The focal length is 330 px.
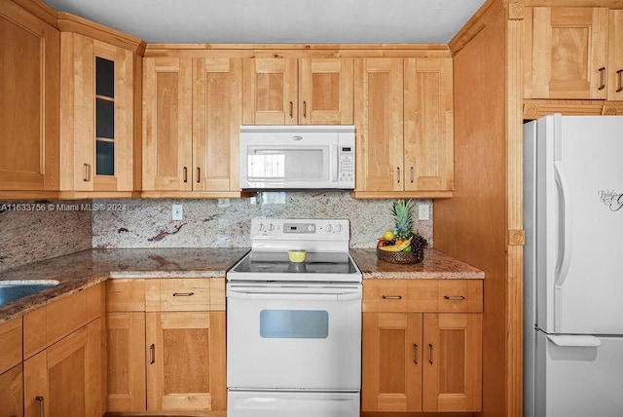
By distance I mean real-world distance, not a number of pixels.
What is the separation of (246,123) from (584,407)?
231cm

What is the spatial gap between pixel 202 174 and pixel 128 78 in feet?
2.42

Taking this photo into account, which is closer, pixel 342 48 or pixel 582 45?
pixel 582 45

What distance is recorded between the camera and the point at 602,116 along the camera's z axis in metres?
1.50

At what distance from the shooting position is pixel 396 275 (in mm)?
1859

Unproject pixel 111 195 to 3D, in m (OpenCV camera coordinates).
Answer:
(-1.23, -0.08, 2.05)

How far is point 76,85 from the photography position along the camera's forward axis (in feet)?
6.30

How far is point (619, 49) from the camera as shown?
1.62 metres

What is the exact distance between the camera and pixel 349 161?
2.17 m

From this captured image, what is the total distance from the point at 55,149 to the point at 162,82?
75cm

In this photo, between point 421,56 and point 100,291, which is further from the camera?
point 421,56

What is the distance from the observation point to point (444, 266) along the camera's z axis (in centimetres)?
200

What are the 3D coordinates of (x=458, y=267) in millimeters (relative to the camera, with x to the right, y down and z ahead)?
(862, 344, 1950)

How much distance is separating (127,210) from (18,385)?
1485mm

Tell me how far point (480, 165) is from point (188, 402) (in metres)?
2.11

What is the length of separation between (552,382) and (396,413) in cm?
86

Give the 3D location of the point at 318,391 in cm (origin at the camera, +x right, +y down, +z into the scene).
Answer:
(4, 101, 184)

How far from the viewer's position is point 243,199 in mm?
2584

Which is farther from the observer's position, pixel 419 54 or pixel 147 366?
pixel 419 54

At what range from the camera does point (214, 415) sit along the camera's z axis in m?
1.95

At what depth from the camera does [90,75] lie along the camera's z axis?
1949 mm
